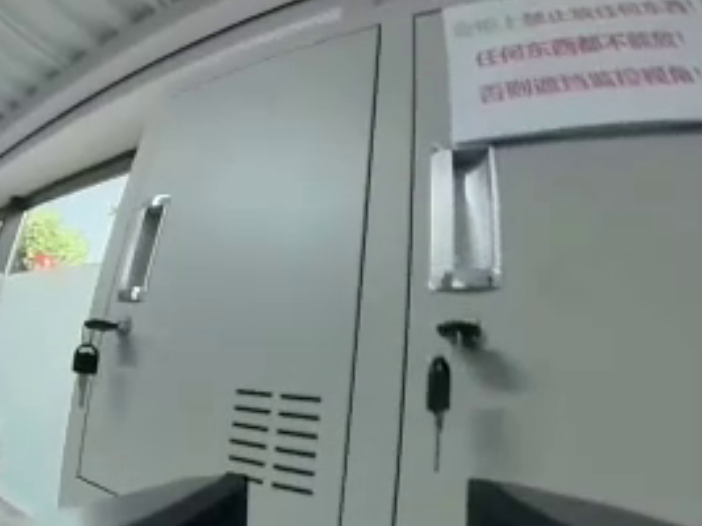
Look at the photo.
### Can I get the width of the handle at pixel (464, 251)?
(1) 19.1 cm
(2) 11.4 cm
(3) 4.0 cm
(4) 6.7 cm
(3)

